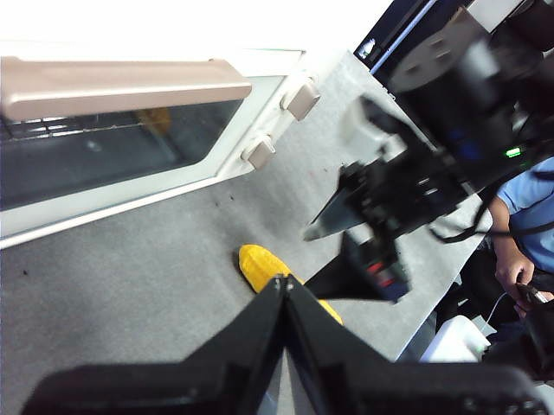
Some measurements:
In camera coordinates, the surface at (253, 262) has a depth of 38.3 cm.
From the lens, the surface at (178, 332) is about 32.9 cm away.
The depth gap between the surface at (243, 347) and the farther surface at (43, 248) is 22.5 cm.
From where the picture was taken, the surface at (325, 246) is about 49.3 cm away.
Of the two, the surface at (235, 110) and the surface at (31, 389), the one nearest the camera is the surface at (31, 389).
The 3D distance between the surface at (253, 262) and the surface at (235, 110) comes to 14.9 cm.
